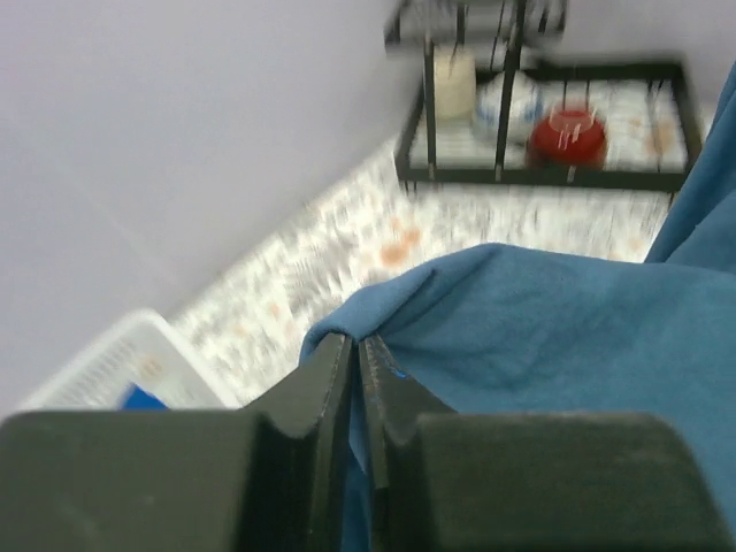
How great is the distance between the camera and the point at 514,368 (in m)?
0.177

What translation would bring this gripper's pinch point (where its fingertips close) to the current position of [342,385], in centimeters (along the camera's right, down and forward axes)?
(-0.2, 0.4, -5.5)

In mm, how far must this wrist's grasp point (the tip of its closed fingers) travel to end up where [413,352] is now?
25

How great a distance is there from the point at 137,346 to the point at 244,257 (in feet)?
0.634

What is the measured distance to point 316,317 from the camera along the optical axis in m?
0.597

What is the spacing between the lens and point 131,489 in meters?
0.031

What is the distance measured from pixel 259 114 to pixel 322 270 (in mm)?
236

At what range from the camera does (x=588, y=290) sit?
0.181m

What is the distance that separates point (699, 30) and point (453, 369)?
80.3cm

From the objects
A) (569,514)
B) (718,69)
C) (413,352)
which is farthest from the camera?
(718,69)

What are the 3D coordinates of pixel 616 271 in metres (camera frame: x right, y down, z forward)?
(0.108, -0.003, 0.187)

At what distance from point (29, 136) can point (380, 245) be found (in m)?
0.425

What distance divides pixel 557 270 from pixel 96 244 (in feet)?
1.898

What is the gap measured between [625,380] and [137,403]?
0.513m

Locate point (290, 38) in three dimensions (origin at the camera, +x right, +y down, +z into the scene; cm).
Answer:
(-9.2, -32.3, 59.9)

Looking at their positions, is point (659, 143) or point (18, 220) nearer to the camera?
point (18, 220)

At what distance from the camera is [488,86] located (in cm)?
77.4

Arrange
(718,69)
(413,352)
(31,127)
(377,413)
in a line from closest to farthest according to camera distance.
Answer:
(377,413) → (413,352) → (31,127) → (718,69)

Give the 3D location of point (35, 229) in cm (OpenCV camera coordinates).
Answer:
(-37.7, -5.9, 51.9)

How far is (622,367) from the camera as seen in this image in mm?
178

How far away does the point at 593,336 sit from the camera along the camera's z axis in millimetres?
181

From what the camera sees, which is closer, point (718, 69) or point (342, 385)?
point (342, 385)

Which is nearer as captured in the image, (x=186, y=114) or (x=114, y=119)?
(x=114, y=119)

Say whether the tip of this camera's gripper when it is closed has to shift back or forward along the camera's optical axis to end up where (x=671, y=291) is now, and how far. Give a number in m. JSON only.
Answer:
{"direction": "forward", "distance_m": 0.036}

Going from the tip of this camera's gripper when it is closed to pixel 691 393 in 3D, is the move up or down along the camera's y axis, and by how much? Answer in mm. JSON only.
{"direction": "down", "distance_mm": 25}

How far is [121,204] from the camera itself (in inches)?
22.46

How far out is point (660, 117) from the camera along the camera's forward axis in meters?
0.660
